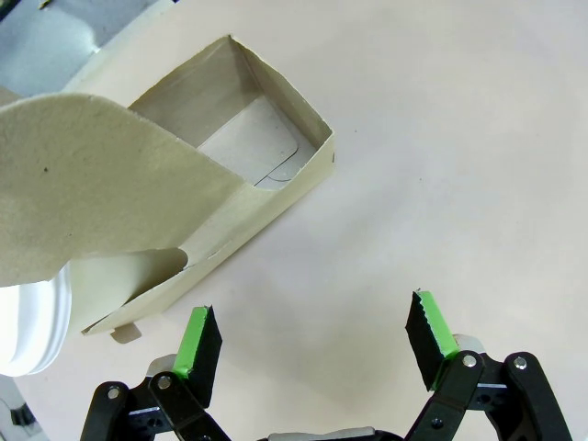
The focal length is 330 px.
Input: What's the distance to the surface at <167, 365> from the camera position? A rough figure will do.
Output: 10 cm
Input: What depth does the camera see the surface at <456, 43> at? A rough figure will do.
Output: 23 cm
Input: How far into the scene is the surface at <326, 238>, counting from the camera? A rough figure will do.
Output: 24 cm
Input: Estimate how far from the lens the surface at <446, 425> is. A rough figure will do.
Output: 7 cm
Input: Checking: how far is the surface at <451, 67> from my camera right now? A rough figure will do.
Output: 23 cm
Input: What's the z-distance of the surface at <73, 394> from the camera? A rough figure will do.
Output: 27 cm
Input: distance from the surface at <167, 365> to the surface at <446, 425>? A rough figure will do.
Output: 9 cm
